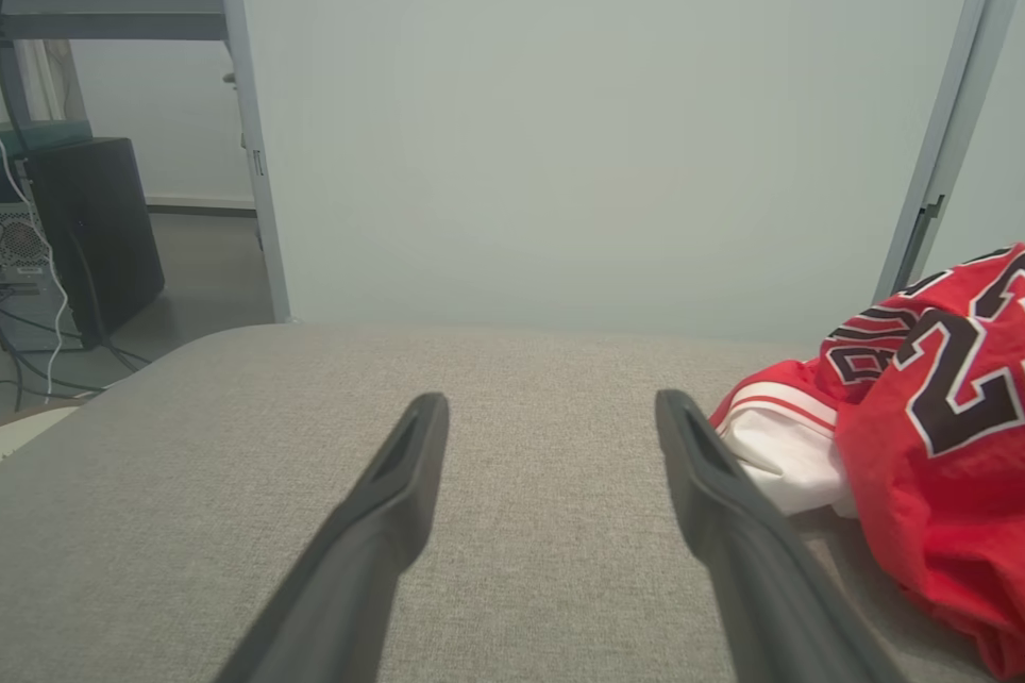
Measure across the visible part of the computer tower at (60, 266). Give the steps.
Physical size ≈ 45.1 cm
Endpoints: (32, 152), (81, 348)
Size in the image = sqrt((81 - 32)^2 + (348 - 152)^2) = 202 px
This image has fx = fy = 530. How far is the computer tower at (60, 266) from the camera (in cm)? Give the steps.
Distance = focal length * physical size / size in the image = 530 * 45.1 / 202 = 118.3 cm
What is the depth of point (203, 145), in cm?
247.5
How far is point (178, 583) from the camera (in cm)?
24.2
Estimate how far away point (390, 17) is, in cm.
66.6
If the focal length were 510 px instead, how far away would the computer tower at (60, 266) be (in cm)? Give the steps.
Distance = focal length * physical size / size in the image = 510 * 45.1 / 202 = 113.9 cm
